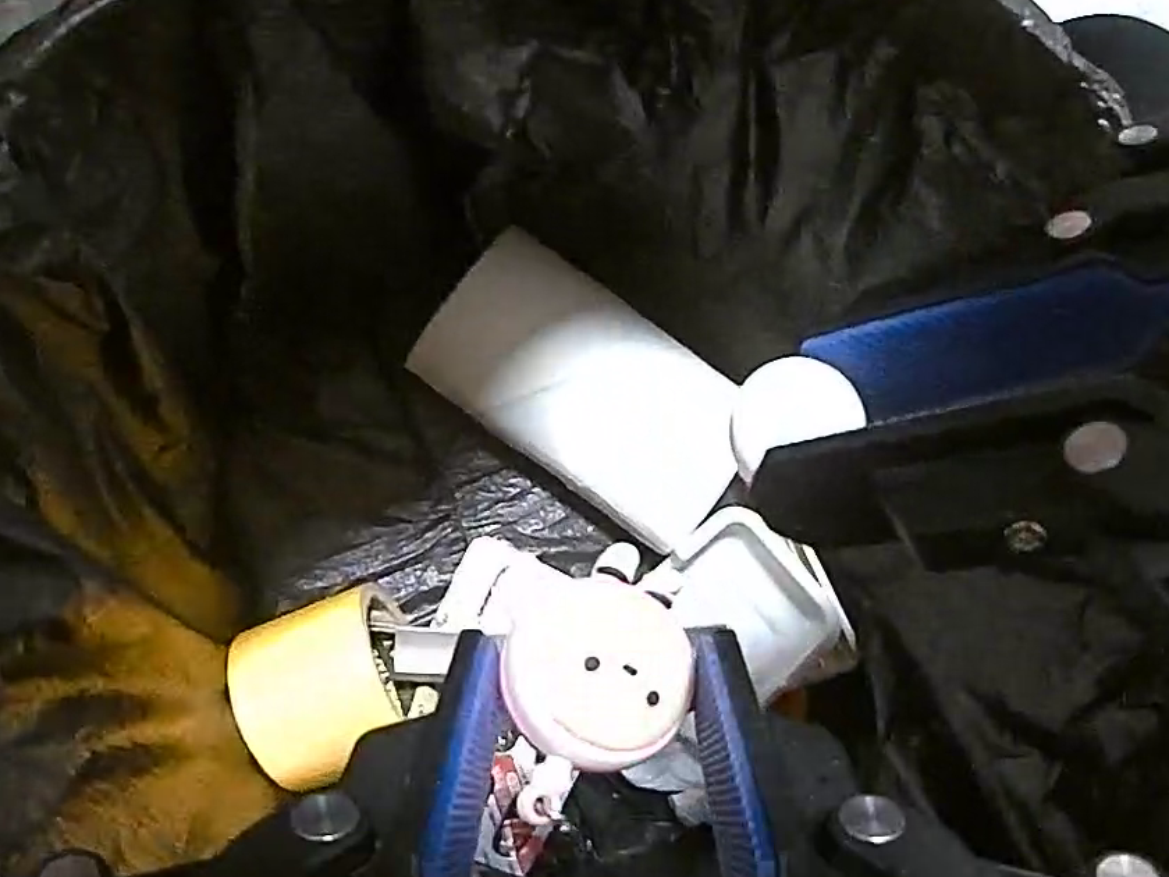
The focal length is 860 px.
I'm curious how wide the white roll at (530, 345) is. Report lengths in cm. Roughly is fine. Answer: About 5 cm
In terms of distance to the camera, which is greater: the white roll at (530, 345) or the yellow roll at (306, 691)? Answer: The white roll
The black bin bag at (422, 6) is how far from the white roll at (530, 345) (cm)? Roughly is fine. Answer: About 14 cm
Compute the real length of the white roll at (530, 345). Report lengths in cm. Roughly is fine. Answer: About 10 cm
